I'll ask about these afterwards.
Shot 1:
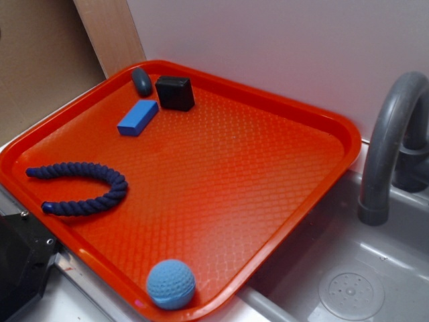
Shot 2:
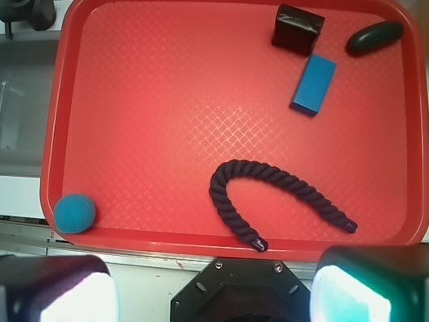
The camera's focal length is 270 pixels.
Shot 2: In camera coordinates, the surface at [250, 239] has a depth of two hundred seventy-six millimetres.
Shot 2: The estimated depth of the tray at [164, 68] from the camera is three hundred twenty-five millimetres.
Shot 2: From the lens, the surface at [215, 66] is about three hundred twenty-five millimetres away.
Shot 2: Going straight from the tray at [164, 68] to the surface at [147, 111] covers fifty-seven millimetres.
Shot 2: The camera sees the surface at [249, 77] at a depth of three hundred twenty-two millimetres.
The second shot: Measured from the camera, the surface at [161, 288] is three hundred millimetres away.
